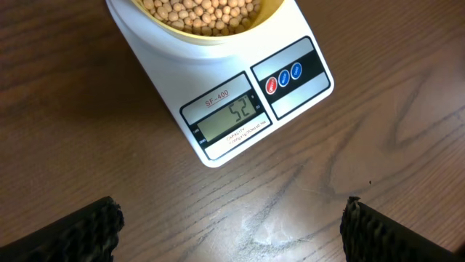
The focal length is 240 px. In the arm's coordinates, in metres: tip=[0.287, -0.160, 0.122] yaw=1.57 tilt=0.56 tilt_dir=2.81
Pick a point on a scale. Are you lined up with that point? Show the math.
Scale: pixel (236, 86)
Going straight down, the gripper lands at: (206, 176)
Offset right in the picture ≈ 0.023 m
Offset up in the picture ≈ 0.080 m
Picture right, in the arm's axes = (cos(yaw), sin(yaw)) = (cos(1.57), sin(1.57)) = (0.001, 1.000)
Picture up, in the arm's axes = (-sin(yaw), cos(yaw)) = (-1.000, 0.001)
Move = offset right × picture right + offset up × picture up = 0.023 × (0.001, 1.000) + 0.080 × (-1.000, 0.001) = (-0.080, 0.023) m
New position = tip + move = (0.287, -0.160) + (-0.080, 0.023) = (0.207, -0.137) m
Length of the move = √((-0.080)² + 0.023²) = 0.083 m
Lined up (within 0.02 m)? 0.083 ≥ 0.02, so no
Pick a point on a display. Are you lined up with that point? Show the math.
Display: pixel (237, 111)
Going straight down, the gripper lands at: (206, 176)
Offset right in the picture ≈ 0.026 m
Offset up in the picture ≈ 0.059 m
Picture right, in the arm's axes = (cos(yaw), sin(yaw)) = (cos(1.57), sin(1.57)) = (0.001, 1.000)
Picture up, in the arm's axes = (-sin(yaw), cos(yaw)) = (-1.000, 0.001)
Move = offset right × picture right + offset up × picture up = 0.026 × (0.001, 1.000) + 0.059 × (-1.000, 0.001) = (-0.059, 0.026) m
New position = tip + move = (0.287, -0.160) + (-0.059, 0.026) = (0.228, -0.134) m
Length of the move = √((-0.059)² + 0.026²) = 0.064 m
Lined up (within 0.02 m)? 0.064 ≥ 0.02, so no
